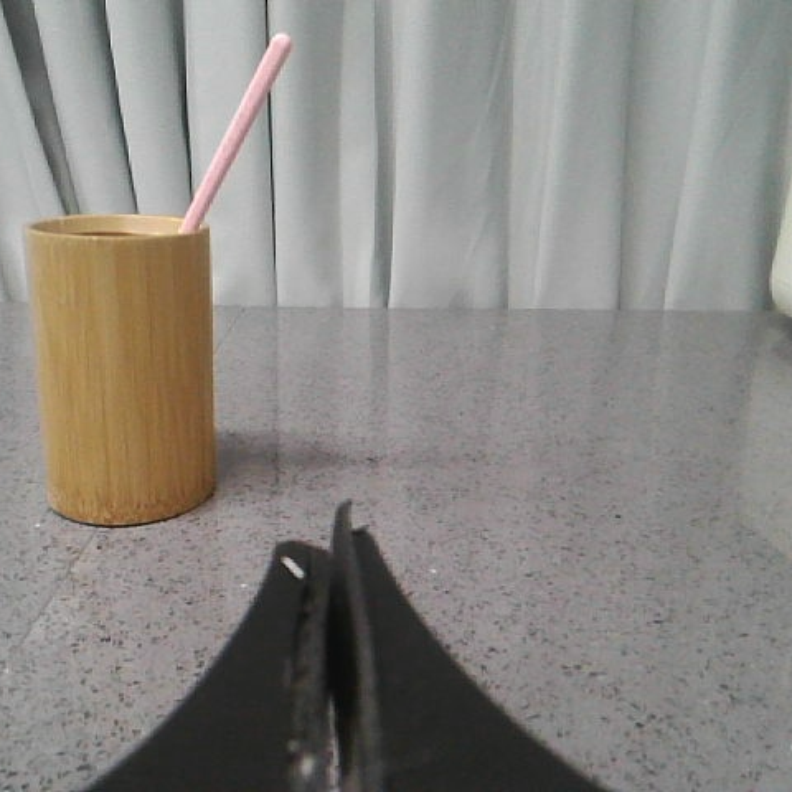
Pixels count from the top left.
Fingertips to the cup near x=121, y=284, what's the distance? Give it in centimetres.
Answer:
roughly 24.4 centimeters
